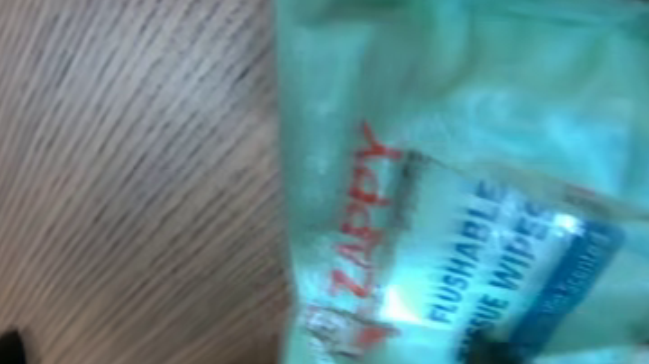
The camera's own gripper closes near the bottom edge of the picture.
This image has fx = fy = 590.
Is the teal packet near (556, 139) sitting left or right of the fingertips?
Right, I think.
